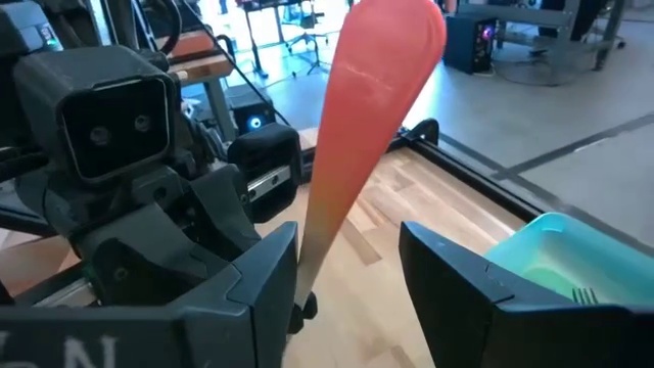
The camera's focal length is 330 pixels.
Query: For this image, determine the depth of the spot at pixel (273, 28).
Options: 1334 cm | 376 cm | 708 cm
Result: 376 cm
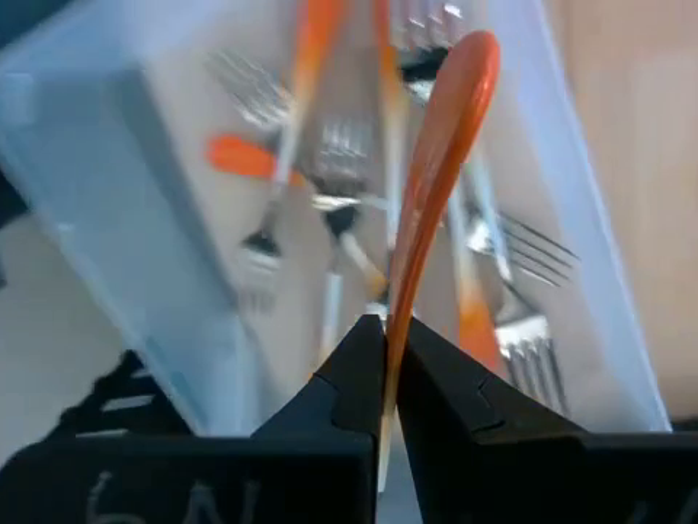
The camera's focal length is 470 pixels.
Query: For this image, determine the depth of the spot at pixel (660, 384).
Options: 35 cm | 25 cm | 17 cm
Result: 25 cm
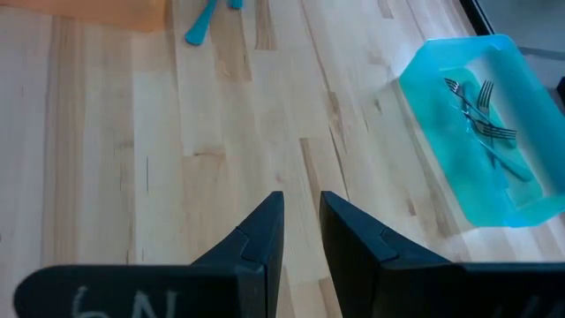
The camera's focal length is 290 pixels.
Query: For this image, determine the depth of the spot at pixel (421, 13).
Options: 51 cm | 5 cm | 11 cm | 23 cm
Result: 51 cm
